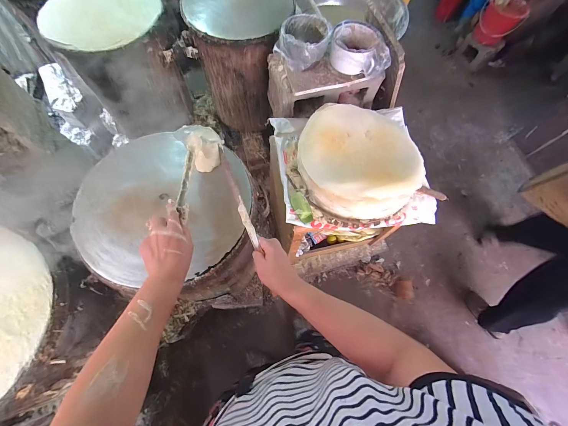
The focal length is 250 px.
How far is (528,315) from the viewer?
1.09m

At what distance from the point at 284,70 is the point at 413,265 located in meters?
1.21

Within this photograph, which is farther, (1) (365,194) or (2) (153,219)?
(1) (365,194)

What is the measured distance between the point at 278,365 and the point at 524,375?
1442 millimetres

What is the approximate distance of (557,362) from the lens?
1.25 m

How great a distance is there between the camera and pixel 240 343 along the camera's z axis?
123.9cm

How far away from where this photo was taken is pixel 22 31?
1.58 metres

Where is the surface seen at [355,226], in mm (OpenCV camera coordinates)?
(217, 42, 771)

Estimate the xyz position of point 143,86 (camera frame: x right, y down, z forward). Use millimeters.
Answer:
(-532, -478, 956)

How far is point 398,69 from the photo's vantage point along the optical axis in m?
0.80

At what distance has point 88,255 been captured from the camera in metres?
0.50

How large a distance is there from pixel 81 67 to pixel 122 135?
0.51m

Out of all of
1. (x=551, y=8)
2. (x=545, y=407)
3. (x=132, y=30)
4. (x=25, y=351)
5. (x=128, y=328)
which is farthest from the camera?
(x=551, y=8)

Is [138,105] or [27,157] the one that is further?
[138,105]

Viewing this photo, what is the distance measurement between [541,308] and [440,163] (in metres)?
0.94

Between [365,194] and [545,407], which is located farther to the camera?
[545,407]

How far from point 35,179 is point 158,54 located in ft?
1.88

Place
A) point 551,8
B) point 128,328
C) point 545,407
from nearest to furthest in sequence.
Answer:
1. point 128,328
2. point 545,407
3. point 551,8

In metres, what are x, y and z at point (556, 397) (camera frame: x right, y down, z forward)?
(1.287, 0.869, 1.192)

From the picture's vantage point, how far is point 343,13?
138.0 cm

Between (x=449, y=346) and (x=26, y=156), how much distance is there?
6.065 feet

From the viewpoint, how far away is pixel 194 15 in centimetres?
86.3

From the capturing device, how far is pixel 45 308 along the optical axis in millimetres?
468
